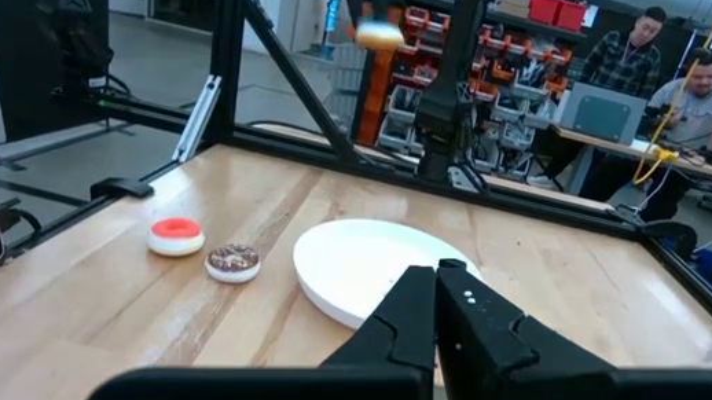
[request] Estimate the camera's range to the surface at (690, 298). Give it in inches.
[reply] About 21.3 in.
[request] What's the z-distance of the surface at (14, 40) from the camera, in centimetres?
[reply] I'd say 222.9 cm.
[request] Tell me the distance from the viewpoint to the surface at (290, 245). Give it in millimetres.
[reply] Roughly 486 mm.
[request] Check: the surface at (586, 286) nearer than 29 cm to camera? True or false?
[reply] False
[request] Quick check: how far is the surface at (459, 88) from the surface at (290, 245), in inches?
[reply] Estimated: 13.8 in.
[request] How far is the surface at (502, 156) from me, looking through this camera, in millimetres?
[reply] 2098 mm.
